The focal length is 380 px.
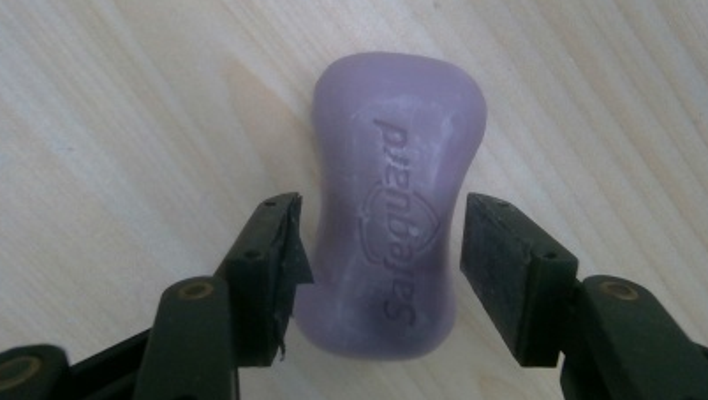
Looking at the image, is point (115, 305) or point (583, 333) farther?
point (115, 305)

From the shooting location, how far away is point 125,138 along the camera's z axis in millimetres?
129

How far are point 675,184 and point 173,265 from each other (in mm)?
194

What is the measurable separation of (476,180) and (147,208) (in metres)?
0.12

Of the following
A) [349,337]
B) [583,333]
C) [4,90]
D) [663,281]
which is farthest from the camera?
[663,281]

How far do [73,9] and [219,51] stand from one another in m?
0.05

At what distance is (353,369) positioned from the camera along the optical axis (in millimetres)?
154

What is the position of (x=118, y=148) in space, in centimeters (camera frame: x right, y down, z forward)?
(-8.1, -1.8, 12.9)

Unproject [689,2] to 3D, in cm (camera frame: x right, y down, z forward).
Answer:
(11.9, -7.0, 13.7)

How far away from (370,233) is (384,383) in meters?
0.10

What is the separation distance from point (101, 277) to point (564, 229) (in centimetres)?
17.5

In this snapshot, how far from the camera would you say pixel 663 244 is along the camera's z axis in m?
0.16

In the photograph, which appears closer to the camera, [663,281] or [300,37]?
[300,37]

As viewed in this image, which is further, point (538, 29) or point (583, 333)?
point (538, 29)

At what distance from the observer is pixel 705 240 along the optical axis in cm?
15.7

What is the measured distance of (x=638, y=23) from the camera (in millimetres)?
137

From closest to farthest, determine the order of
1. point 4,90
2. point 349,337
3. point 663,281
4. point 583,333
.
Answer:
point 583,333, point 349,337, point 4,90, point 663,281

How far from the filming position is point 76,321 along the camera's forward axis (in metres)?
0.14

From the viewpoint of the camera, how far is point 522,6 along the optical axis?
0.13 m

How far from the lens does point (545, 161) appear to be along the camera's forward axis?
144 mm

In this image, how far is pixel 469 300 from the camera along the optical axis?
5.99 inches

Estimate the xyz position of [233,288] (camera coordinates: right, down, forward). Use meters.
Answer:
(-0.022, 0.016, 0.069)

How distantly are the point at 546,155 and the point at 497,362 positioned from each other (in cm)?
8.6
